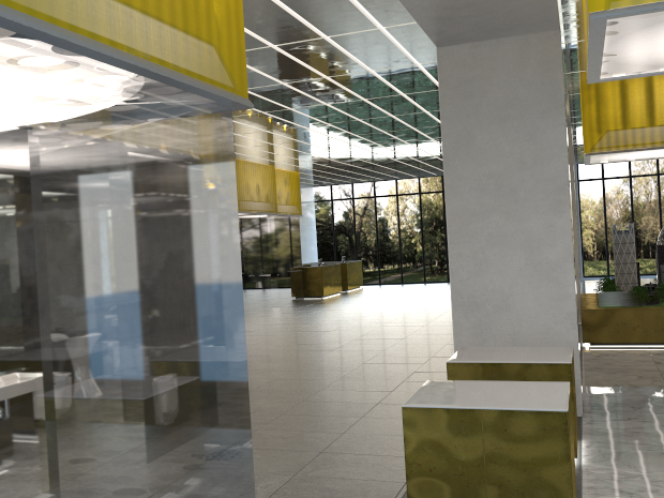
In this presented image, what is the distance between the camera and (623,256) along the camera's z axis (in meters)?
24.0

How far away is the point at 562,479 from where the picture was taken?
815 centimetres

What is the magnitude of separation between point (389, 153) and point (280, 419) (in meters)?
24.5

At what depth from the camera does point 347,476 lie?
34.7ft

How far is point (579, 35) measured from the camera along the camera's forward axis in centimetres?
1748

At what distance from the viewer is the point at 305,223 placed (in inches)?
2090

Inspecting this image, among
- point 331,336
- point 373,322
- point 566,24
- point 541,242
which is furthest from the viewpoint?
point 373,322

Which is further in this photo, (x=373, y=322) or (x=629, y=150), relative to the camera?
(x=373, y=322)

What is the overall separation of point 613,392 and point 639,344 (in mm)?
6468

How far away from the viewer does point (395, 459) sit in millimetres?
11358

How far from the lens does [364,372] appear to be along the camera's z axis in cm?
1888

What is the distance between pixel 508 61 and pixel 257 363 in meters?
9.21

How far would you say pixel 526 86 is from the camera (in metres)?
14.1

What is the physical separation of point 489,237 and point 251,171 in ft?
73.0

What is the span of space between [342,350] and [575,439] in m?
11.9

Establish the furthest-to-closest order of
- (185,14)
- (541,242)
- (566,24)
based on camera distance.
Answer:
(566,24)
(541,242)
(185,14)

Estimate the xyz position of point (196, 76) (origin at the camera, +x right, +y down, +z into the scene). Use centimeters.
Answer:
(-104, -135, 714)

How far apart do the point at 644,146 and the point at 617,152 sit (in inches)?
19.2

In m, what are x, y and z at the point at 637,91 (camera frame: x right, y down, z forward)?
(6.04, -3.24, 21.36)

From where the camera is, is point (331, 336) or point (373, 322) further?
point (373, 322)

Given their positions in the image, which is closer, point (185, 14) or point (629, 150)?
point (185, 14)

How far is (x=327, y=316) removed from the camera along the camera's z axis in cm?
3326

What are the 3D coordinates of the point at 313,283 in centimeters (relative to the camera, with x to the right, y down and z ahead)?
(-96, 160, 4415)
